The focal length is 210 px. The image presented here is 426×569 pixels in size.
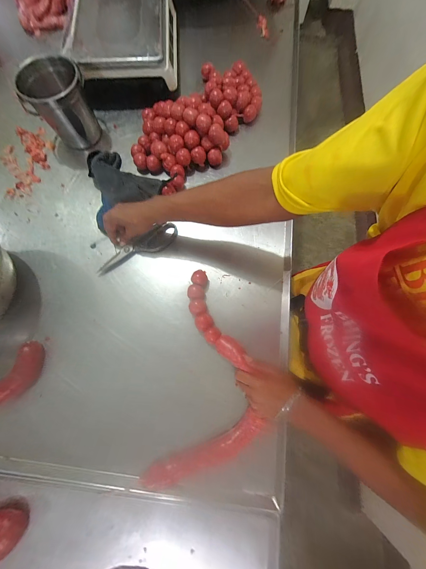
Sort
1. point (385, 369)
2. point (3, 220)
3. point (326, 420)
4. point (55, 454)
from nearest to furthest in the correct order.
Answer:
point (385, 369)
point (326, 420)
point (55, 454)
point (3, 220)

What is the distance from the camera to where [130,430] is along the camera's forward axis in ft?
1.357

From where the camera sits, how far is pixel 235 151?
571 mm

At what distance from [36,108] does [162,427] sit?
0.734 meters

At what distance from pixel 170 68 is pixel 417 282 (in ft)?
2.335

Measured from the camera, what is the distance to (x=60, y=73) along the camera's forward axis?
1.553 feet

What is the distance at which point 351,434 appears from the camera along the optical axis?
0.328m

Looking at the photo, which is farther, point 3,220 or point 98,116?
point 98,116

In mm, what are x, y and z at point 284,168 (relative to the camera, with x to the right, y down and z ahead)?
(96, -158, 287)

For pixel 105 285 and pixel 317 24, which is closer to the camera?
pixel 105 285

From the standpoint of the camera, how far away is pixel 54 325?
468 mm

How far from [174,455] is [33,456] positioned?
26.5cm

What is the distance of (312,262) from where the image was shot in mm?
1324

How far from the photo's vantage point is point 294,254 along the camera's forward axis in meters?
1.322

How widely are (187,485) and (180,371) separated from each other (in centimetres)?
19.5

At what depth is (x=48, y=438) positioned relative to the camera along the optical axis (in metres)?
0.409

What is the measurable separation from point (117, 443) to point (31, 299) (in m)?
0.361

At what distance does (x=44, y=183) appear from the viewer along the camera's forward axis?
1.788 ft

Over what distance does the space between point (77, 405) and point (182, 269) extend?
349mm

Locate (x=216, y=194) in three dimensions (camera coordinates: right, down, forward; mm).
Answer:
(6, -151, 356)

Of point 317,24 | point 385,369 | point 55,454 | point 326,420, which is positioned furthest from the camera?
point 317,24

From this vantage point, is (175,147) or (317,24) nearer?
(175,147)

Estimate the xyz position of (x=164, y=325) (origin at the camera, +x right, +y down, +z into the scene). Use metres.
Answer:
(-0.107, 0.090, 0.467)
